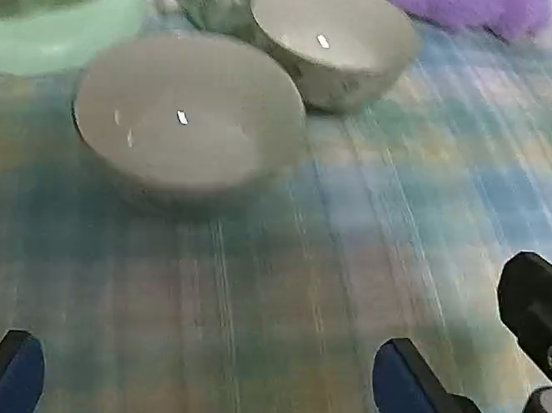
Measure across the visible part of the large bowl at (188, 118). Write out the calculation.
Actual size ≈ 12.3 cm
Opposite edges: (75, 120), (304, 120)
Size in pixels = 304 - 75 = 229 px
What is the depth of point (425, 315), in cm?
27.9
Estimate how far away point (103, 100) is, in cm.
28.6
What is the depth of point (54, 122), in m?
0.353
